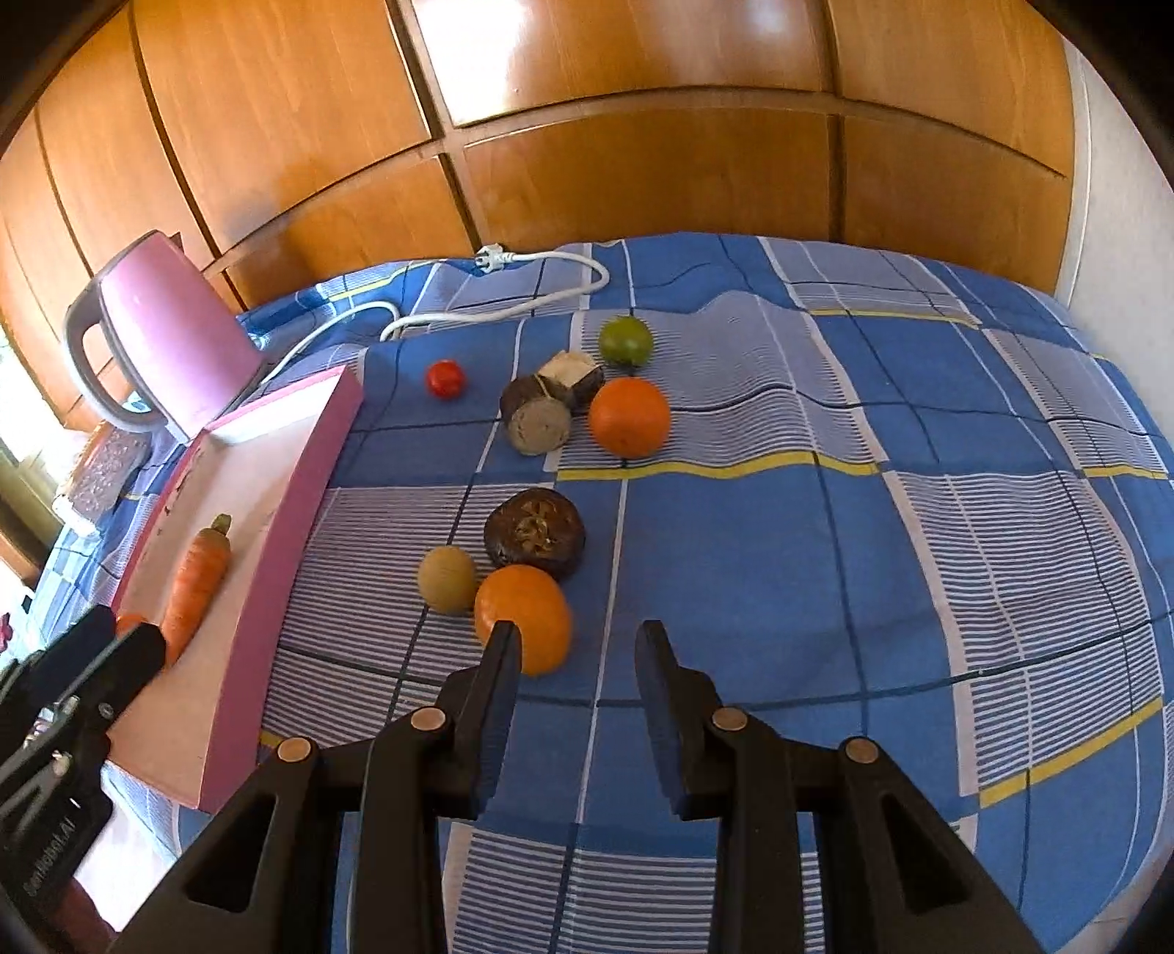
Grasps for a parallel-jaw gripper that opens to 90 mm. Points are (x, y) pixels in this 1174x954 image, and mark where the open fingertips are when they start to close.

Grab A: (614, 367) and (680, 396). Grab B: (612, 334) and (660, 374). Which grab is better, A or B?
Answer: B

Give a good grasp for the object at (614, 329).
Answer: [[591, 349], [663, 365]]

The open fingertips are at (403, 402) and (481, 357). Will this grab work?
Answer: Yes

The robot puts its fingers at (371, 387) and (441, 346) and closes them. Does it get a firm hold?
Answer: No

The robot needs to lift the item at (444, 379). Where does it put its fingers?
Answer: [[408, 402], [479, 360]]

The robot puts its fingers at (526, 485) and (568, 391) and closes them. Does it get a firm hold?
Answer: No

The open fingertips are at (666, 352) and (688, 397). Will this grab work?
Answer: No

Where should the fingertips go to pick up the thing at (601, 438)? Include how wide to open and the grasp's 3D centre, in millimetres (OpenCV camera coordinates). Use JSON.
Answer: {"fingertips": [[564, 445], [699, 423]], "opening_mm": 67, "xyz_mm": [26, -38, 215]}

